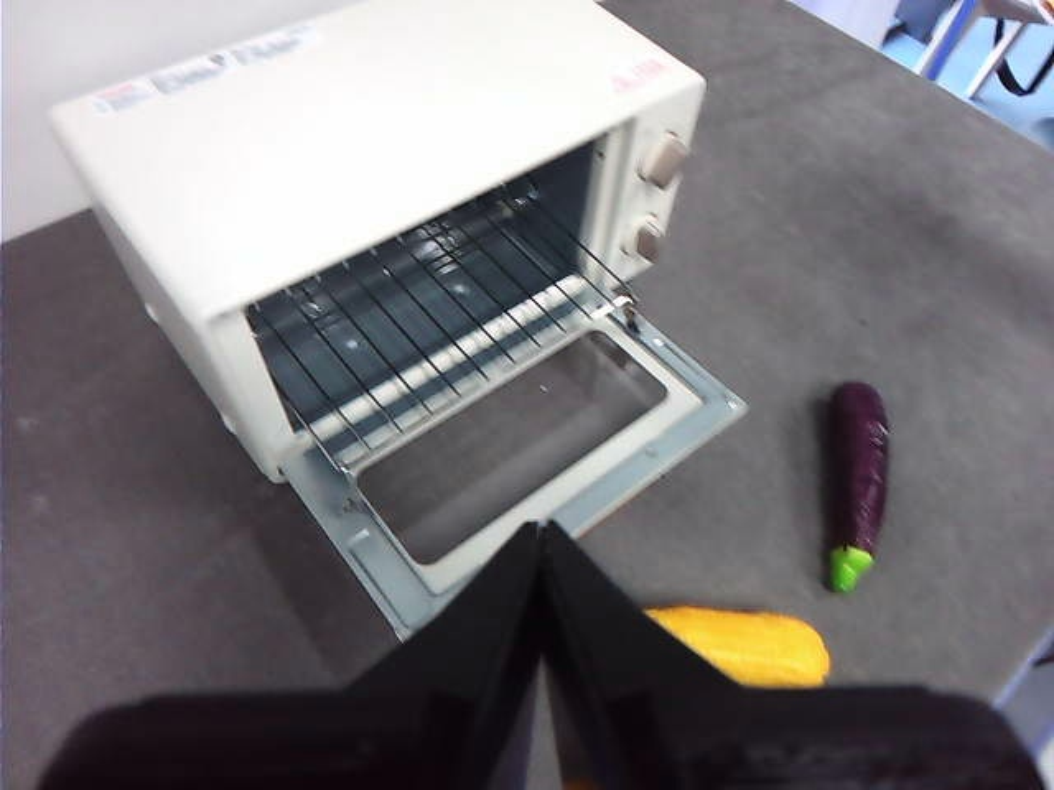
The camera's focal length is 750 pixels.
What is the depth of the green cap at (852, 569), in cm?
50.6
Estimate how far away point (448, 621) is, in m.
0.094
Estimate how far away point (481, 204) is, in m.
0.659
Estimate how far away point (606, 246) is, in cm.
57.8
